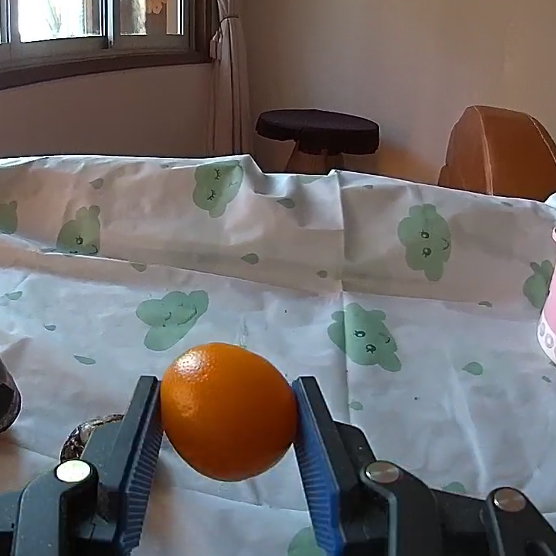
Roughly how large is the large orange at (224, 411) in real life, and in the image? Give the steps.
Actual size ~ 3.3 cm
Edge pixels: (181, 455), (271, 365)
Size in pixels = sqrt((271 - 181)**2 + (455 - 365)**2) = 127 px
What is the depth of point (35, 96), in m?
1.334
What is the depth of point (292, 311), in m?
0.288
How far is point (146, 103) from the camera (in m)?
1.849
